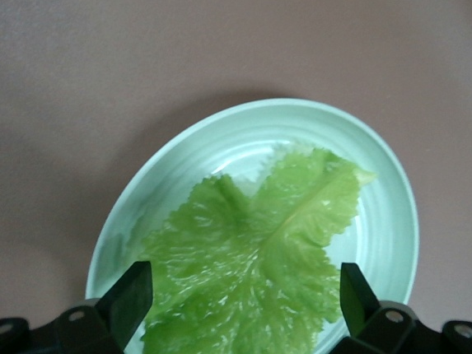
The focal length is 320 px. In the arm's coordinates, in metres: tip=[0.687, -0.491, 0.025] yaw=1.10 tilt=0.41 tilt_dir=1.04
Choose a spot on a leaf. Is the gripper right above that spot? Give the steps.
Leaf: pixel (256, 267)
Spot straight below the gripper: (239, 272)
Gap right in the picture ≈ 0.009 m
Gap up in the picture ≈ 0.001 m
Picture right, in the arm's axes = (cos(yaw), sin(yaw)) = (cos(1.10), sin(1.10)) = (0.454, 0.891)
Picture up, in the arm's axes = (-sin(yaw), cos(yaw)) = (-0.891, 0.454)
Move = gap right × picture right + gap up × picture up = 0.009 × (0.454, 0.891) + 0.001 × (-0.891, 0.454) = (0.003, 0.008) m
Target = tip + move = (0.687, -0.491) + (0.003, 0.008) = (0.690, -0.483) m
Length of the move = √(0.003² + 0.008²) = 0.009 m
Lined up (within 0.02 m)? 0.009 < 0.02, so yes
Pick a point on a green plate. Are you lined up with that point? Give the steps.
Green plate: pixel (387, 222)
Spot straight below the gripper: (239, 272)
Gap right in the picture ≈ 0.105 m
Gap up in the picture ≈ 0.013 m
Picture right, in the arm's axes = (cos(yaw), sin(yaw)) = (cos(1.10), sin(1.10)) = (0.454, 0.891)
Picture up, in the arm's axes = (-sin(yaw), cos(yaw)) = (-0.891, 0.454)
Move = gap right × picture right + gap up × picture up = 0.105 × (0.454, 0.891) + 0.013 × (-0.891, 0.454) = (0.036, 0.099) m
Target = tip + move = (0.687, -0.491) + (0.036, 0.099) = (0.723, -0.392) m
Length of the move = √(0.036² + 0.099²) = 0.105 m
Lined up (within 0.02 m)? 0.105 ≥ 0.02, so no
